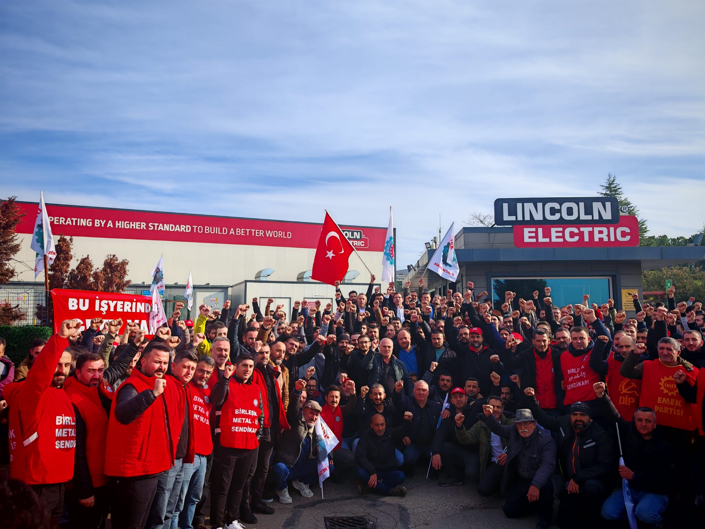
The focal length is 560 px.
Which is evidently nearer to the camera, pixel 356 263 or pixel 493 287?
pixel 493 287

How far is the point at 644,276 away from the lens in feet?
160

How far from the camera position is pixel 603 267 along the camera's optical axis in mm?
16922

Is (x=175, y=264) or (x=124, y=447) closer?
(x=124, y=447)

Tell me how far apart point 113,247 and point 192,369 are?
2447 cm

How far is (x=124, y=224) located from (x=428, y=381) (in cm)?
2306

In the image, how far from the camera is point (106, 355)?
6191mm

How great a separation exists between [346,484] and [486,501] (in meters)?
1.85

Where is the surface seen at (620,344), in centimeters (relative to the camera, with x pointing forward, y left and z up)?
(673, -324, -97)

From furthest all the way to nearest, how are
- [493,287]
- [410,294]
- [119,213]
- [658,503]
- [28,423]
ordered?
[119,213]
[493,287]
[410,294]
[658,503]
[28,423]

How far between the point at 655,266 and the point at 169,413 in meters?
17.2

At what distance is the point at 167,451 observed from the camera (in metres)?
4.50

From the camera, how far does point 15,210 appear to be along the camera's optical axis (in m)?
19.5

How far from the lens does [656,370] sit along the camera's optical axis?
6.30 meters

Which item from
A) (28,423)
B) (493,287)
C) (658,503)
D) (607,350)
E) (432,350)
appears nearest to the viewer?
(28,423)

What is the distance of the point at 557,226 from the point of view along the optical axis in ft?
55.1

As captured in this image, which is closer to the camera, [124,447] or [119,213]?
[124,447]

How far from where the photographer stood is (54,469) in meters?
4.19

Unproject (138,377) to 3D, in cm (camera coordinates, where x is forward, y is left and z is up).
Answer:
(446, 172, -91)

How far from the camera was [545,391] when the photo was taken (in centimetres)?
748

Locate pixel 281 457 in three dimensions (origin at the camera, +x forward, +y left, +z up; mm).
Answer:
(7031, 893, -2431)

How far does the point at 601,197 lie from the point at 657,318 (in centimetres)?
1079

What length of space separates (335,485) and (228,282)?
22.6 metres
